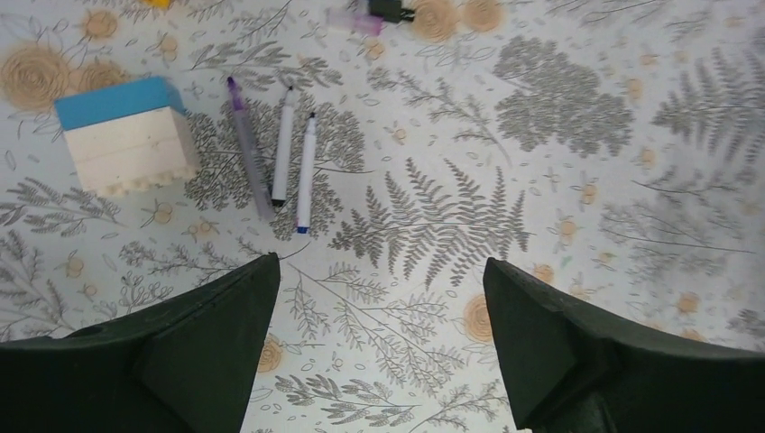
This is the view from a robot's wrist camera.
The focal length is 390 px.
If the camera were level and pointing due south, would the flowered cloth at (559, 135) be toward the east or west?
West.
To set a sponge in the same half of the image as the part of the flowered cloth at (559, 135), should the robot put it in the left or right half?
Right.
